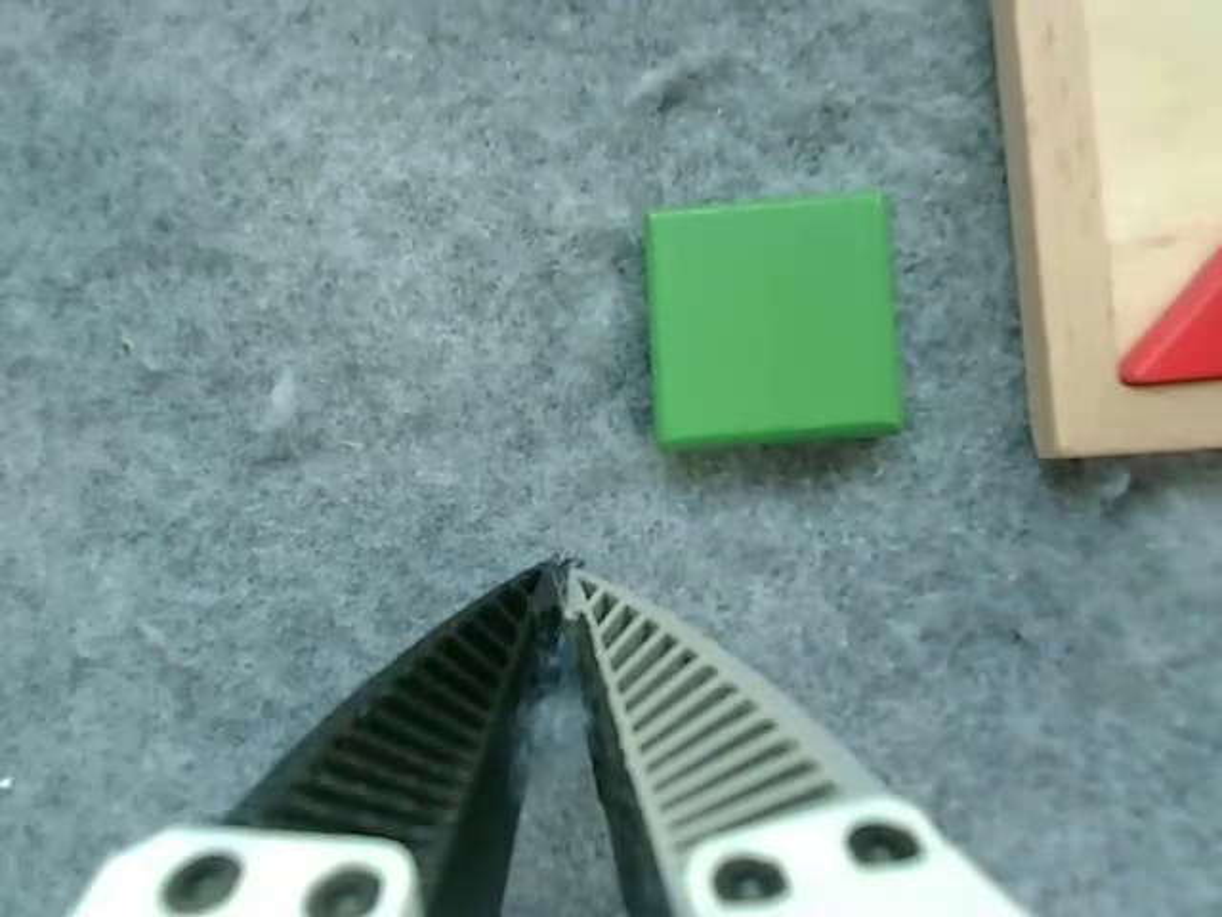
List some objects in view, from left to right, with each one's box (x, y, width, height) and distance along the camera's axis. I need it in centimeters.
- green square block: [647, 193, 256, 254]; 12.2 cm
- wooden tray: [993, 0, 229, 457]; 12.5 cm
- red triangle block: [1121, 248, 101, 138]; 11.6 cm

